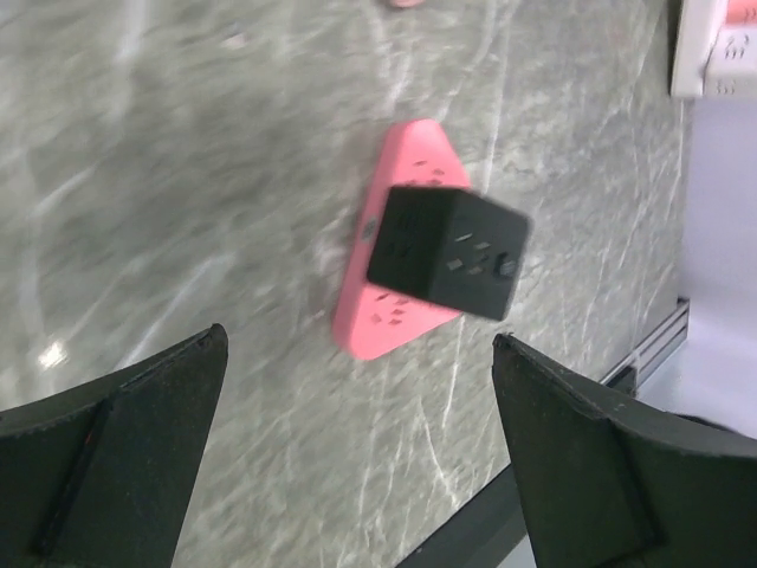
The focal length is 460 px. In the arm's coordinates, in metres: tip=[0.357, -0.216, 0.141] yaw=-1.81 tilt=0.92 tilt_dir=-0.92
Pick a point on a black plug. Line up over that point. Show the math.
Black plug: pixel (448, 251)
Spot straight below the gripper: (215, 279)
Offset right in the image ≈ 0.078 m
Offset up in the image ≈ 0.019 m
Image right, in the arm's axes = (cos(yaw), sin(yaw)) = (cos(-1.81), sin(-1.81)) = (-0.237, -0.972)
Image up, in the arm's axes = (-sin(yaw), cos(yaw)) = (0.972, -0.237)
Move = offset right * image right + offset up * image up = 0.078 * (-0.237, -0.972) + 0.019 * (0.972, -0.237) = (0.000, -0.080) m
Target = tip + move = (0.357, -0.216) + (0.000, -0.080) = (0.357, -0.296) m
Distance to move = sqrt(0.000^2 + (-0.080)^2) = 0.080 m
Lined up before moving (within 0.02 m)? 0.080 >= 0.02, so no
